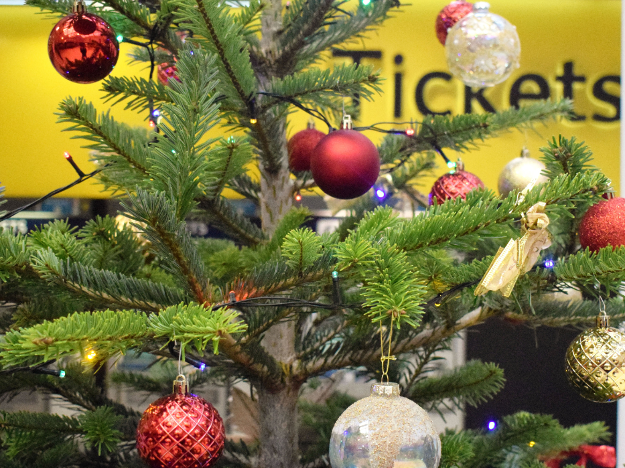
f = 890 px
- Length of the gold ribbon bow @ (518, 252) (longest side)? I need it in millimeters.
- ~79 mm
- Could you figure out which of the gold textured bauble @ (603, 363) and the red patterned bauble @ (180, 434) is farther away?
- the gold textured bauble
